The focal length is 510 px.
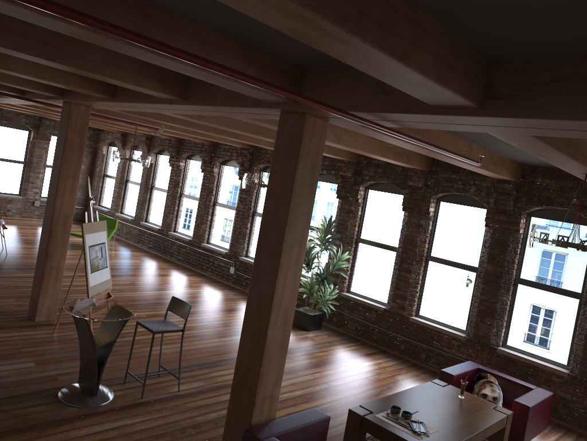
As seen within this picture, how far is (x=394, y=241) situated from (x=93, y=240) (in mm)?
5020

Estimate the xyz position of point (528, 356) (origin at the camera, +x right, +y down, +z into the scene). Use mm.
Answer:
(3364, 2279, 7278)

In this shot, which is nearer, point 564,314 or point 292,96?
point 292,96

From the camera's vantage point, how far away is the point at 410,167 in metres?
8.41

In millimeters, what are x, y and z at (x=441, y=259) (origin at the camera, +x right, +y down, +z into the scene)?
(2436, 1026, 8382)

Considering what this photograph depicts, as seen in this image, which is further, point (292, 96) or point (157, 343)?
point (157, 343)

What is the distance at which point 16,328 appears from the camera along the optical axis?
6715mm

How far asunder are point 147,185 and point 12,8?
1235 cm

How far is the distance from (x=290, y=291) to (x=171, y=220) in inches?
390

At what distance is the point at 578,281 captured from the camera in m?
6.99

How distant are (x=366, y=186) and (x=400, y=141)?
4.44 meters

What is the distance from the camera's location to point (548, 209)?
288 inches

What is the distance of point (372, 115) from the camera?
11.5 feet

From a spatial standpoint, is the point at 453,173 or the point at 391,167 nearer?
the point at 453,173

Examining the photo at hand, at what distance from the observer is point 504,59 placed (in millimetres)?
2767

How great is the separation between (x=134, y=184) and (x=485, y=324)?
11.0 meters

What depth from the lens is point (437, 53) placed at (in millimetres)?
2434

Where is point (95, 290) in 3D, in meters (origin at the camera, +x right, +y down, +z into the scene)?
(-2.56, 1.20, 6.56)

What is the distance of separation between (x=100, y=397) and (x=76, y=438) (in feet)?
2.33

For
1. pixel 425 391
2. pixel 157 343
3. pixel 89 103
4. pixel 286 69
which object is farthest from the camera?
pixel 157 343

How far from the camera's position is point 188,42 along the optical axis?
312cm

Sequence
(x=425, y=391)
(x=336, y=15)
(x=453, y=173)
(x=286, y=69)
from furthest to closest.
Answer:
(x=453, y=173) > (x=425, y=391) > (x=286, y=69) > (x=336, y=15)

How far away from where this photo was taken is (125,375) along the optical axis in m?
5.65
